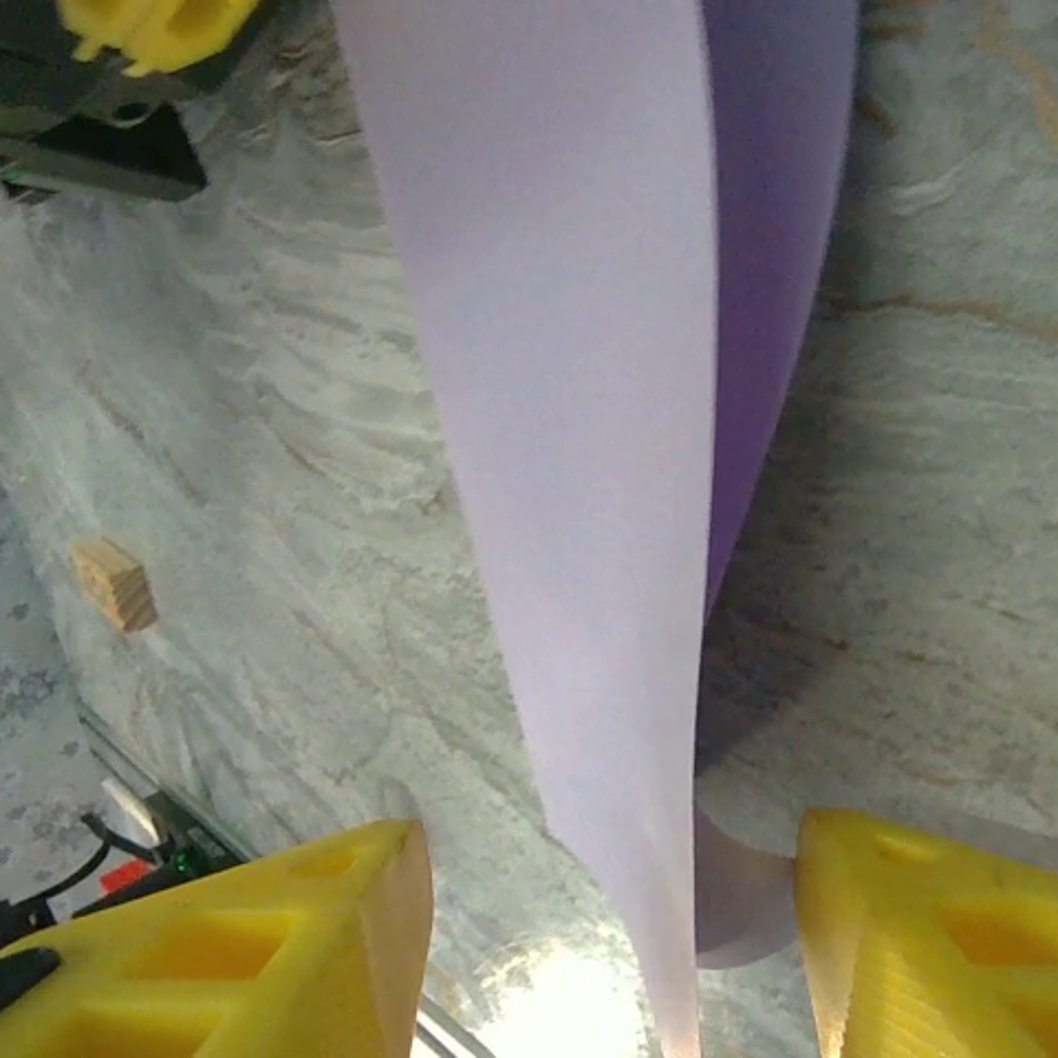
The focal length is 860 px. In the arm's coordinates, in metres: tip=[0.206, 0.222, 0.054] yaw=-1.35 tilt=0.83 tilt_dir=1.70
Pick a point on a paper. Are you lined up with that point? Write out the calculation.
Paper: at (541, 131)
Going straight down, the gripper lands at: (829, 708)
Error right in the picture ≈ -0.051 m
Error up in the picture ≈ 0.075 m
Picture right, in the arm's axes = (cos(yaw), sin(yaw)) = (cos(-1.35), sin(-1.35)) = (0.219, -0.976)
Picture up, in the arm's axes = (-sin(yaw), cos(yaw)) = (0.976, 0.219)
Move = error right × picture right + error up × picture up = -0.051 × (0.219, -0.976) + 0.075 × (0.976, 0.219) = (0.062, 0.066) m
Goal = tip + move = (0.206, 0.222) + (0.062, 0.066) = (0.268, 0.288) m
Distance to move = √(0.062² + 0.066²) = 0.091 m
Lined up (within 0.02 m)? 0.091 ≥ 0.02, so no
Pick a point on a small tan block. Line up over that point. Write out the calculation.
Small tan block: at (109, 574)
Going straight down, the gripper lands at: (829, 708)
Error right in the picture ≈ -0.341 m
Error up in the picture ≈ -0.081 m (measured in the arm's xy plane; from this camera angle, the point appears above the landing spot)
Picture right, in the arm's axes = (cos(yaw), sin(yaw)) = (cos(-1.35), sin(-1.35)) = (0.219, -0.976)
Picture up, in the arm's axes = (-sin(yaw), cos(yaw)) = (0.976, 0.219)
Move = error right × picture right + error up × picture up = -0.341 × (0.219, -0.976) + (-0.081) × (0.976, 0.219) = (-0.154, 0.315) m
Goal = tip + move = (0.206, 0.222) + (-0.154, 0.315) = (0.052, 0.537) m
Distance to move = √((-0.154)² + 0.315²) = 0.351 m
Already lined up (within 0.02 m)? 0.351 ≥ 0.02, so no
